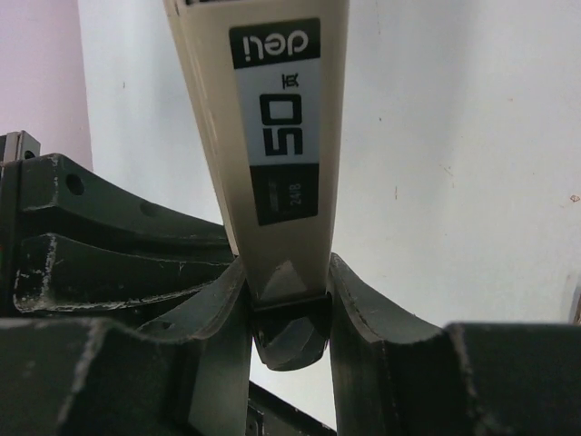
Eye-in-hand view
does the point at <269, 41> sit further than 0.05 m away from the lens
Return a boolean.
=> True
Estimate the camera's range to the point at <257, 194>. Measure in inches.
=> 3.6 in.
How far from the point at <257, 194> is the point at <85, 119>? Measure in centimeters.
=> 58.2 cm.
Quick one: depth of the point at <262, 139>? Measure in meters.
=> 0.080 m.
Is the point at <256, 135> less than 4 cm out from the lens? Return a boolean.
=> False
